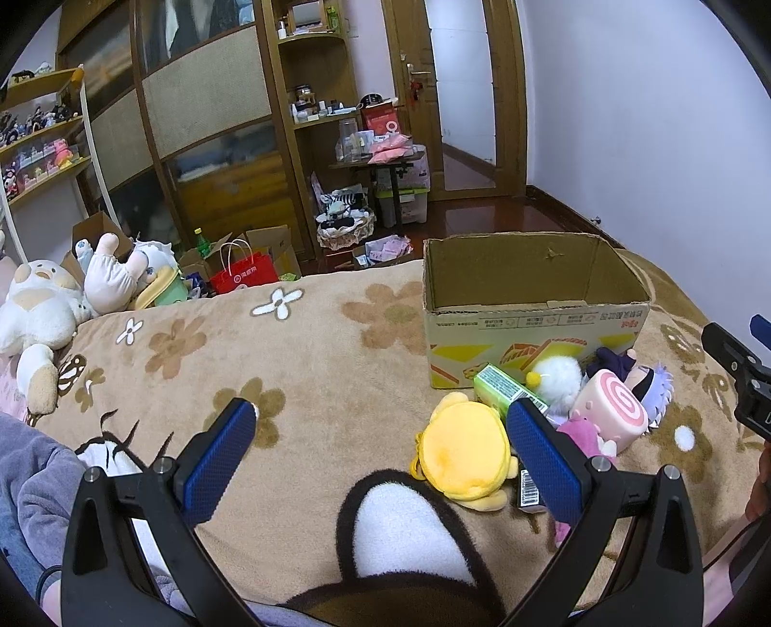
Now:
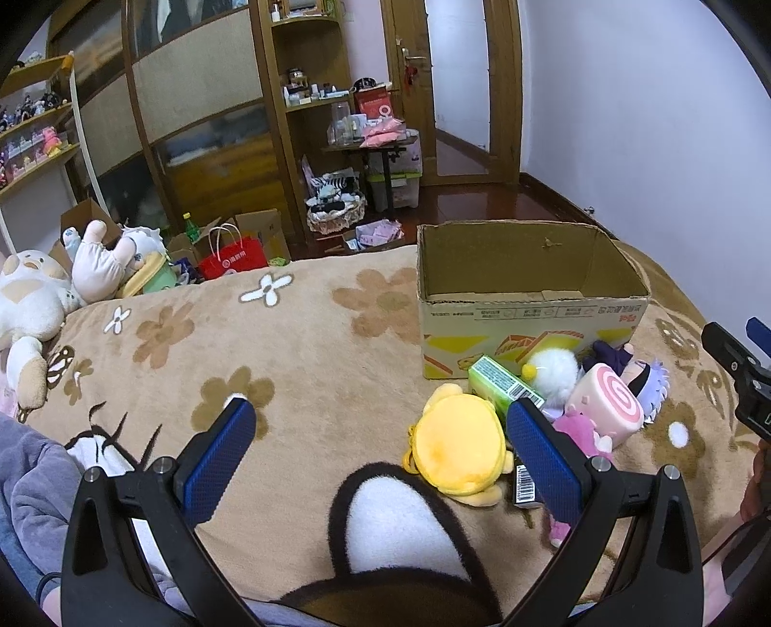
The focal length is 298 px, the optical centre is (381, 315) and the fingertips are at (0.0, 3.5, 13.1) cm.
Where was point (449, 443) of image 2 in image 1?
[455, 449]
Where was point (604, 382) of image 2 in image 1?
[607, 387]
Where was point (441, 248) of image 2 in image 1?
[446, 261]
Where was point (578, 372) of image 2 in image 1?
[582, 379]
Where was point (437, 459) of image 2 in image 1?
[442, 465]
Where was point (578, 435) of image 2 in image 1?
[581, 438]
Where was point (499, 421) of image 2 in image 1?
[503, 427]
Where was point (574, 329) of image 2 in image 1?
[576, 336]
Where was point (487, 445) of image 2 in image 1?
[492, 451]
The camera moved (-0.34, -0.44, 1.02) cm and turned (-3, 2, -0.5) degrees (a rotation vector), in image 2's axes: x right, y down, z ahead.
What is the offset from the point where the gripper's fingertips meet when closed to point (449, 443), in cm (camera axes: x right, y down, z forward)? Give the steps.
In image 1: (455, 449)
Lens distortion: too large to triangulate
Estimated depth ≈ 21.8 cm
Right of the camera ≈ 5.4 cm
Down from the camera ≈ 10.2 cm
From the fingertips = (right, down, depth) - fingertips = (5.4, 10.2, 21.8) - (0.0, 3.5, 13.1) = (5.4, 6.7, 8.7) cm
Would the fingertips close on that exact spot? no
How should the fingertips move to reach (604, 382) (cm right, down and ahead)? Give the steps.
In image 1: (607, 387)
Lens distortion: too large to triangulate
Estimated depth ≈ 20.8 cm
Right of the camera ≈ 20.1 cm
Down from the camera ≈ 6.1 cm
From the fingertips = (right, down, depth) - fingertips = (20.1, 6.1, 20.8) - (0.0, 3.5, 13.1) = (20.1, 2.6, 7.7) cm
Would the fingertips close on that exact spot? no
